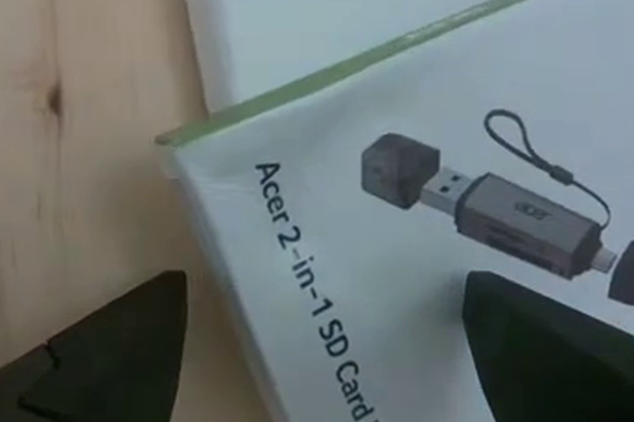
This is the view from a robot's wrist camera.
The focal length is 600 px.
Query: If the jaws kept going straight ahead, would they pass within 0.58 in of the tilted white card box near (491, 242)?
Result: nope
